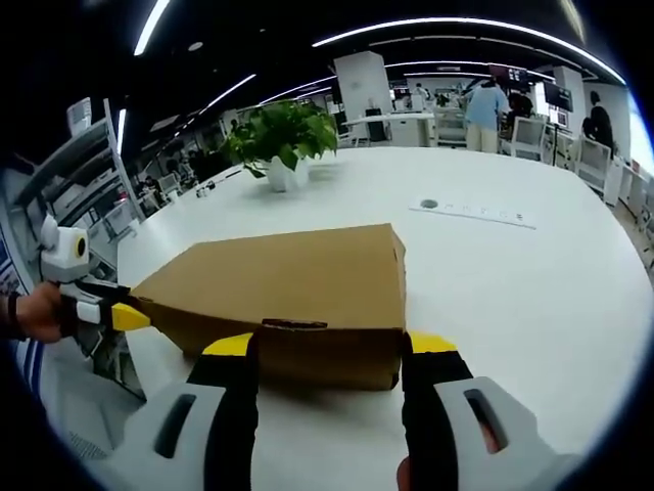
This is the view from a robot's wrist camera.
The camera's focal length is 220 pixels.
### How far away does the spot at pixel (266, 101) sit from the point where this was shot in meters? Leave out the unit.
4.92

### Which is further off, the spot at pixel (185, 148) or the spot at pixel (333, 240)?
spot at pixel (185, 148)

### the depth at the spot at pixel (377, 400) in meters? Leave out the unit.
0.16

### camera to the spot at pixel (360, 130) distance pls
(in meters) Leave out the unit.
3.93

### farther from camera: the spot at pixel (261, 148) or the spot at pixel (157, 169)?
spot at pixel (157, 169)

